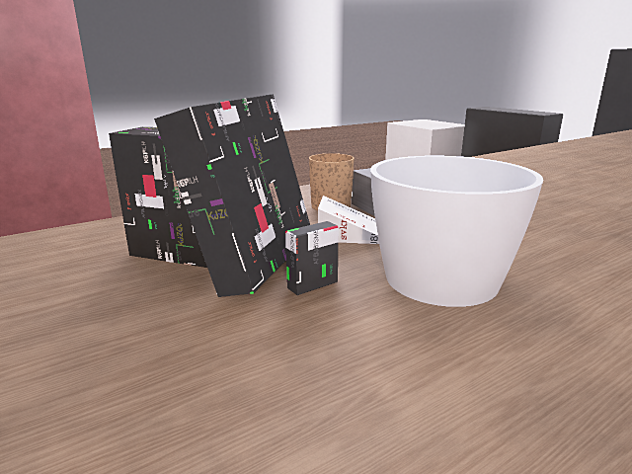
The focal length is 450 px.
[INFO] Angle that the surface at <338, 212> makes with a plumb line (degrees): 68
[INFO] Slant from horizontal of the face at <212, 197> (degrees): 90
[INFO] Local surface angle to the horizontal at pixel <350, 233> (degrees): 90
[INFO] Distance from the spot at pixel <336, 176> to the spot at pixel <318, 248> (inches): 8.0
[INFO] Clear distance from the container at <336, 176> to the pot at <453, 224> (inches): 5.5
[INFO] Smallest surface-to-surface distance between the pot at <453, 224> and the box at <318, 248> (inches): 1.2
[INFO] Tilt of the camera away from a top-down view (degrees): 69
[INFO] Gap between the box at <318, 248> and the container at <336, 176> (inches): 7.0
